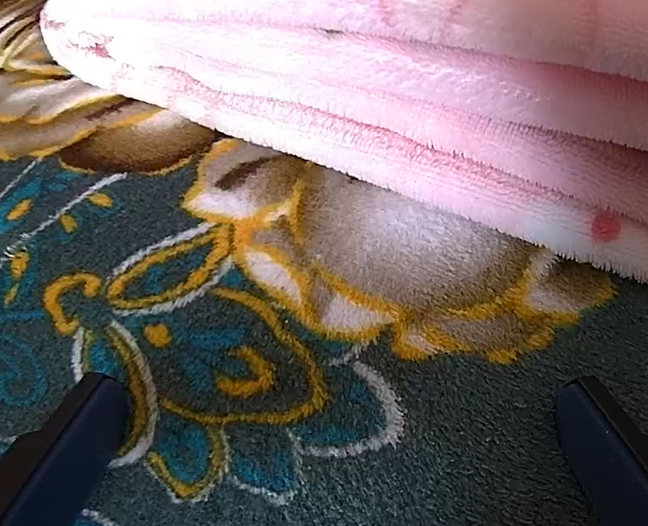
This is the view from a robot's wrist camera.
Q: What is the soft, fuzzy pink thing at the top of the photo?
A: A folded fleece cloth or blanket
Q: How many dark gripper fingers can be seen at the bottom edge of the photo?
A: Two
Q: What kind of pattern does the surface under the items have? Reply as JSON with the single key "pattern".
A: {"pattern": "floral"}
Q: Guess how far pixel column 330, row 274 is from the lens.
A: about 11.8 centimetres
